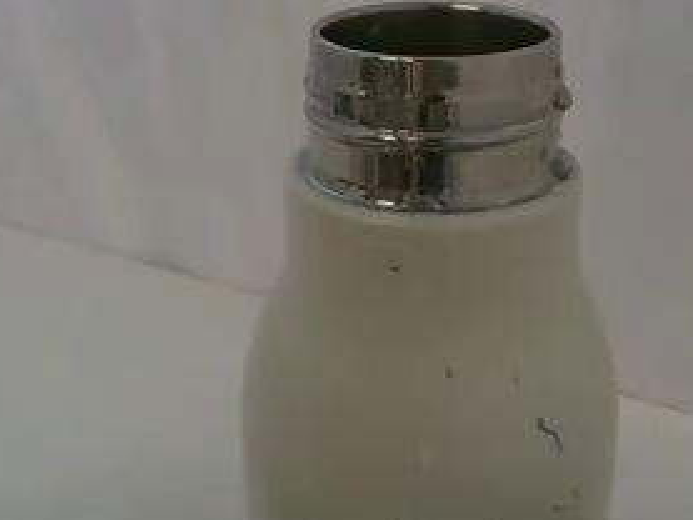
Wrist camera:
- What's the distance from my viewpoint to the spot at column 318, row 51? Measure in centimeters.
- Approximately 15.1 centimeters.
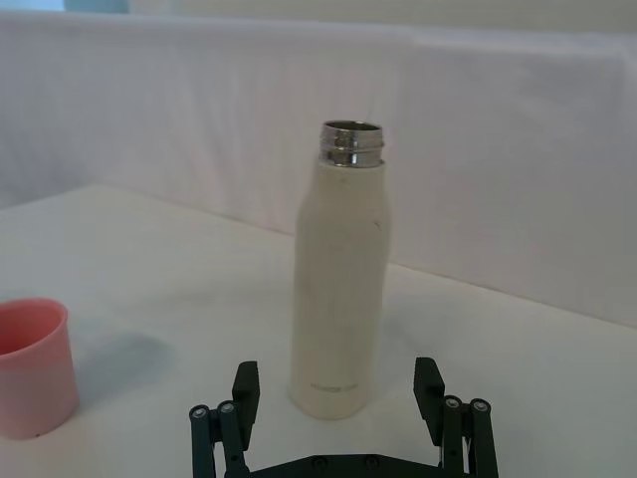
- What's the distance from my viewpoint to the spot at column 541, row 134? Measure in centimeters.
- Approximately 42.0 centimeters.
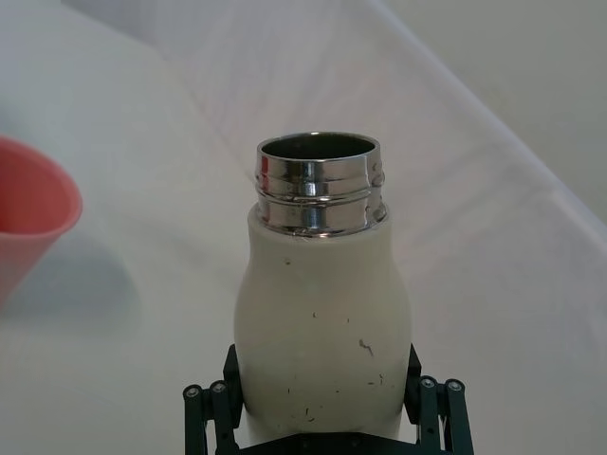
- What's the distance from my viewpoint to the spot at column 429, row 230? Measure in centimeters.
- Approximately 45.8 centimeters.
